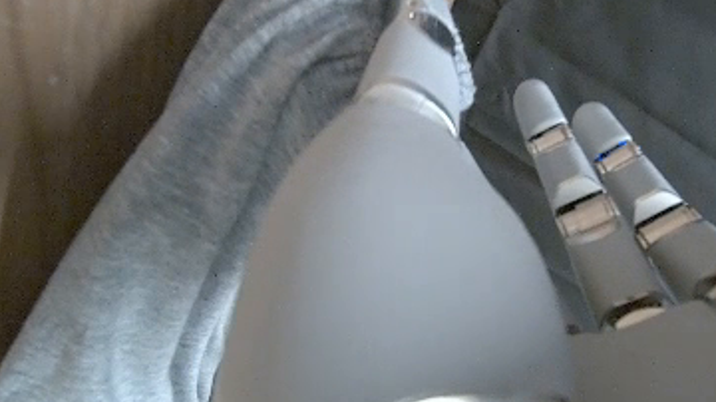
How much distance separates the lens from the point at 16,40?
0.117m

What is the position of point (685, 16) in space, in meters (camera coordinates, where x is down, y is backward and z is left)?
(-0.159, -0.380, -0.307)

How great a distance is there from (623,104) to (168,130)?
44.3cm

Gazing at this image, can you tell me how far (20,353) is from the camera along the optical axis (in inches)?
5.51

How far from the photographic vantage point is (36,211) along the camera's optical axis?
0.142 metres

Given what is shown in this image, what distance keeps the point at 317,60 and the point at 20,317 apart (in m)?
0.119

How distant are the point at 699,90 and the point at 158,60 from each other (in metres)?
0.461

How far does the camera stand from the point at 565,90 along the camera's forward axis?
44.2cm

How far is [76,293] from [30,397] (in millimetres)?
35

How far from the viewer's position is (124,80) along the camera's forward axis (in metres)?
0.147

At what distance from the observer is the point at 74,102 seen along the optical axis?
137 millimetres

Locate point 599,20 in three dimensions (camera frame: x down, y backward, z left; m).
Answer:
(-0.163, -0.413, -0.239)

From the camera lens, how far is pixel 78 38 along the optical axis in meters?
0.129

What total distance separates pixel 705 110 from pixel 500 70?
0.675 feet

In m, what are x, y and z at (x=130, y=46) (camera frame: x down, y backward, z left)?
(-0.040, -0.144, 0.064)

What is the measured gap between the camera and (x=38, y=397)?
0.145m

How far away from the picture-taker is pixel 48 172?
13.9 centimetres

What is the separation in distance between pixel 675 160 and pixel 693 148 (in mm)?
19
